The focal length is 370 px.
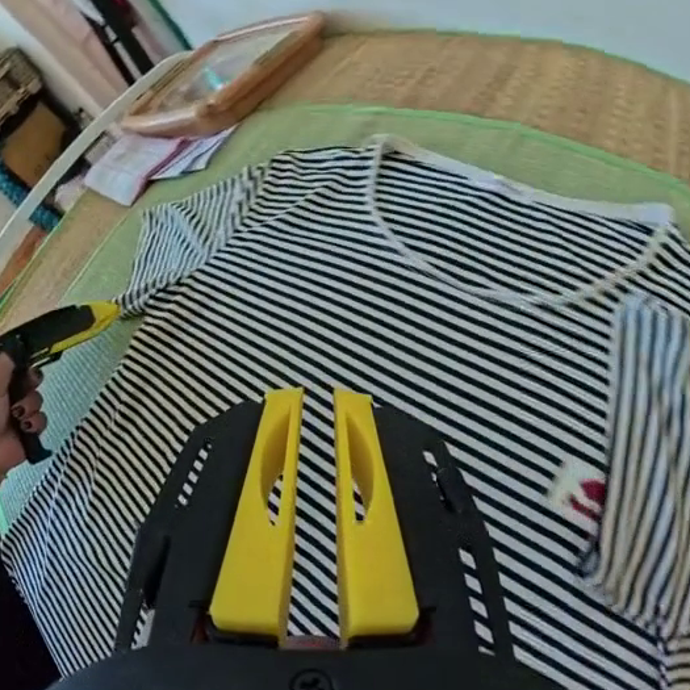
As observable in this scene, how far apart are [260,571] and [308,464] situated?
7.63 inches

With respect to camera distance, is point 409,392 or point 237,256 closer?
point 409,392

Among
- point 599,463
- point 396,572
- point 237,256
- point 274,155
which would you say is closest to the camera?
point 396,572

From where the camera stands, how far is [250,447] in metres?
0.089

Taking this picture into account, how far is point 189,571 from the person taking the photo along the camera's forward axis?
0.188ft

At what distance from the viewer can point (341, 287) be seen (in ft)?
1.026

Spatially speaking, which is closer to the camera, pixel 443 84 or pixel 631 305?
pixel 631 305

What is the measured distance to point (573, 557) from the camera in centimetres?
17.2

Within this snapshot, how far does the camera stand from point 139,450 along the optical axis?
299 millimetres

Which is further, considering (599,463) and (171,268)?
(171,268)

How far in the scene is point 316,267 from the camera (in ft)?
1.093

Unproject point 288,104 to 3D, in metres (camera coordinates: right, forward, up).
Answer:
(-0.081, 0.517, 0.382)

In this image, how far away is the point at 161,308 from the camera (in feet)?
1.202

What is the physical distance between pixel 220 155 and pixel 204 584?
1.928 feet

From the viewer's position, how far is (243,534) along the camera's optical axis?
6.7 centimetres

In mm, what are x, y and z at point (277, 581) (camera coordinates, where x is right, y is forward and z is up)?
(-12, 58, -44)

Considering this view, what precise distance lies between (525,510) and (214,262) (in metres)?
0.360

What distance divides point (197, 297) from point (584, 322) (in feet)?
1.130

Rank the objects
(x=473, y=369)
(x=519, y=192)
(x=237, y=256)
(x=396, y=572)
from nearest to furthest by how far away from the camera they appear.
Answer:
(x=396, y=572) → (x=473, y=369) → (x=519, y=192) → (x=237, y=256)

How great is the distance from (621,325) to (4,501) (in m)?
0.689

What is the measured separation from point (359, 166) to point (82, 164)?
6.779 feet

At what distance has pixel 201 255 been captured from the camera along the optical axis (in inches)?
15.59

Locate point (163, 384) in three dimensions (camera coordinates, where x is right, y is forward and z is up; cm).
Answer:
(-17.3, 32.3, -3.4)
